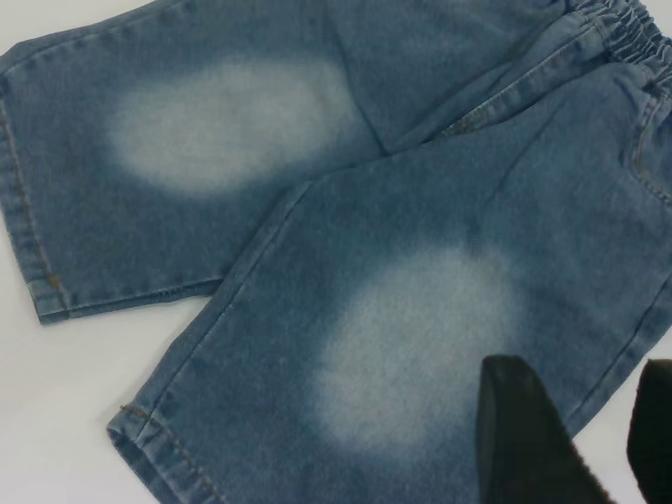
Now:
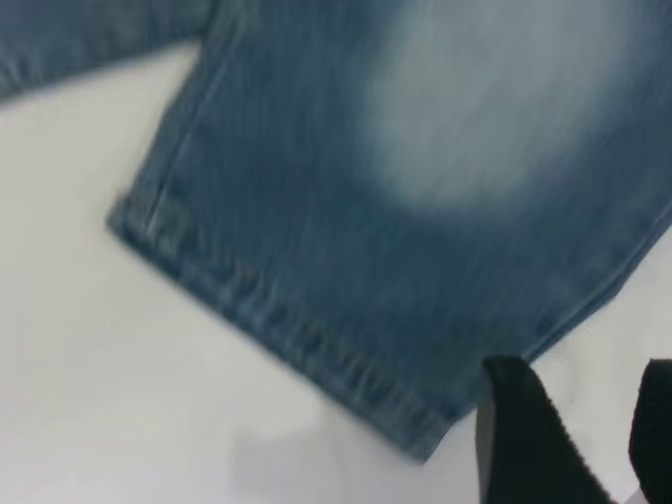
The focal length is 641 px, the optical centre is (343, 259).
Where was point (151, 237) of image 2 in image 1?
[138, 445]
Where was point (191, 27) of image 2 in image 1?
[204, 288]
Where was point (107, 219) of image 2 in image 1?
[107, 426]
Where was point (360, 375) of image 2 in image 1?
out of view
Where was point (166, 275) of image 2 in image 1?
[141, 475]
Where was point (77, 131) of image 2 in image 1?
[100, 350]
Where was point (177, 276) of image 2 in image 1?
[151, 480]
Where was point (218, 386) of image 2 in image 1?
out of view
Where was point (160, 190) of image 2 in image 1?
[154, 407]
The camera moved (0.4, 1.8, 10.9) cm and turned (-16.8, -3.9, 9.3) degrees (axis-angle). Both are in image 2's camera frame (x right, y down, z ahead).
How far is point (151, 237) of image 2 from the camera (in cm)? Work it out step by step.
Same point in image 1: (138, 445)
Lens distortion: small
Without the rotation = (138, 445) rotated by (16.8, 3.9, -9.3) degrees = (209, 276)
Disparity in x = 209 - 151 = 58 px
Pixels from centre = 209 - 343 = -134 px
Depth = (focal length × move right - pixels from centre × move ahead) / disparity = (641 × 0.4 - (-134) × 10.9) / 58 = (256.4 - (-1460.6)) / 58 = 1717 / 58 = 29.6 cm
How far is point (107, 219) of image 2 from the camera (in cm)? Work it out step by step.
Same point in image 1: (107, 426)
Lens distortion: small
Without the rotation = (107, 426) rotated by (16.8, 3.9, -9.3) degrees = (177, 264)
Disparity in x = 177 - 107 = 70 px
Pixels from centre = 177 - 343 = -166 px
Depth = (focal length × move right - pixels from centre × move ahead) / disparity = (641 × 0.4 - (-166) × 10.9) / 70 = (256.4 - (-1809.4)) / 70 = 2065.8 / 70 = 29.5 cm
